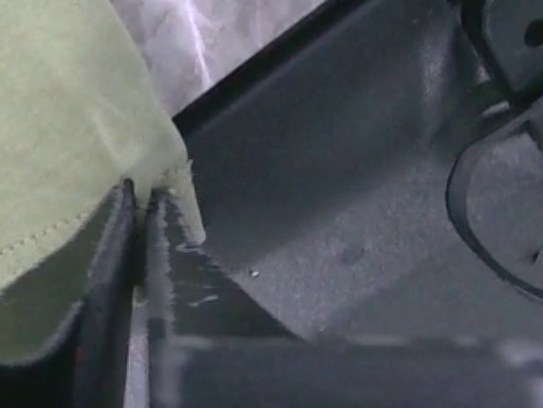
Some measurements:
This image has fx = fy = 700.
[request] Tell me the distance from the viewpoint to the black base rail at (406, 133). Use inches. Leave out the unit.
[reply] 6.5
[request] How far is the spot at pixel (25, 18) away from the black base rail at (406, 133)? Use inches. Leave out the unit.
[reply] 3.5
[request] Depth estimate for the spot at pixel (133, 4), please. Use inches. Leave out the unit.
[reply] 5.4
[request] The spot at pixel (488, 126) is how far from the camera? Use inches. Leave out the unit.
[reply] 6.6
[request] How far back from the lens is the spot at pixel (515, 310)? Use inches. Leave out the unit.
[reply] 7.7
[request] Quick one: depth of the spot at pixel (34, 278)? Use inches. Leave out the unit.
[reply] 3.7
